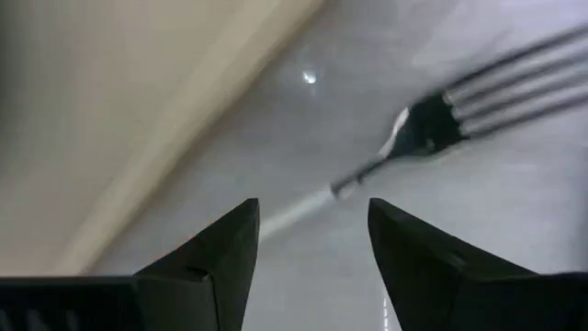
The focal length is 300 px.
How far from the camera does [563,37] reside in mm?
110

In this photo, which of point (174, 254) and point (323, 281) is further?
point (323, 281)

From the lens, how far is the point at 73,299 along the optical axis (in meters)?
0.034

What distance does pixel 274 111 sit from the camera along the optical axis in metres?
0.135

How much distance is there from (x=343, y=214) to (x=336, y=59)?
3.05 inches

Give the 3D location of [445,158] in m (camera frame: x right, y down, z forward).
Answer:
(0.070, -0.003, 0.136)

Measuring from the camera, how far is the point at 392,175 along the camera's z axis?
0.142 m

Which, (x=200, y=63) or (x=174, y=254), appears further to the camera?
(x=200, y=63)

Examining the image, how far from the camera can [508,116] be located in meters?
0.124

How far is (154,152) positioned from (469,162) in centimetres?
15.2

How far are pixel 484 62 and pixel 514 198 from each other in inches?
2.60

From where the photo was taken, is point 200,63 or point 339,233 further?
point 339,233

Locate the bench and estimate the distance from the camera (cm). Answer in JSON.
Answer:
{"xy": [514, 202], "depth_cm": 13.9}

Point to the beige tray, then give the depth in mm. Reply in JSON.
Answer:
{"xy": [139, 138], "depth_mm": 152}

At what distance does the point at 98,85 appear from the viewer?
14.3cm

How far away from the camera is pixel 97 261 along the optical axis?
196 mm

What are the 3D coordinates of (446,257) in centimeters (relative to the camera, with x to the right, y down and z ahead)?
(3.3, 2.0, 6.4)

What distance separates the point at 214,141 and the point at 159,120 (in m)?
0.030

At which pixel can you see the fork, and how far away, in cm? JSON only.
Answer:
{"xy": [432, 124], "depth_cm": 12.8}

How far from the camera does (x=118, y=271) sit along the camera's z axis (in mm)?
198
